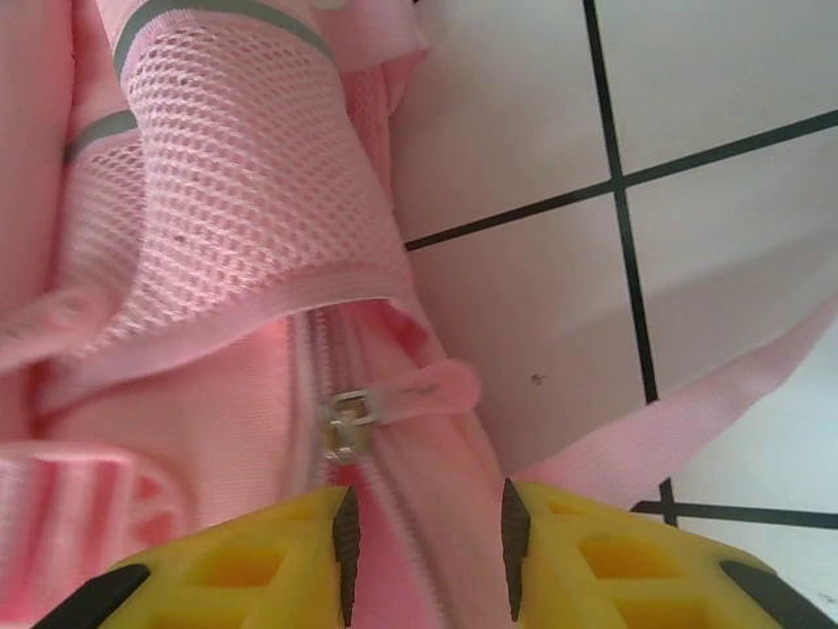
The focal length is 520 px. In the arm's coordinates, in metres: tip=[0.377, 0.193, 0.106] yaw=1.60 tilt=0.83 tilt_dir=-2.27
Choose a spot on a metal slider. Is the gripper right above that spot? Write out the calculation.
Metal slider: pixel (343, 422)
Going straight down, the gripper lands at: (596, 444)
Gap right in the image ≈ -0.039 m
Gap up in the image ≈ 0.011 m
Image right, in the arm's axes = (cos(yaw), sin(yaw)) = (cos(1.60), sin(1.60)) = (-0.029, 1.000)
Image up, in the arm's axes = (-sin(yaw), cos(yaw)) = (-1.000, -0.029)
Move = gap right × image right + gap up × image up = -0.039 × (-0.029, 1.000) + 0.011 × (-1.000, -0.029) = (-0.010, -0.039) m
Target = tip + move = (0.377, 0.193) + (-0.010, -0.039) = (0.367, 0.154) m
Distance to move = √((-0.010)² + (-0.039)²) = 0.040 m
Lined up (within 0.02 m)? 0.040 ≥ 0.02, so no
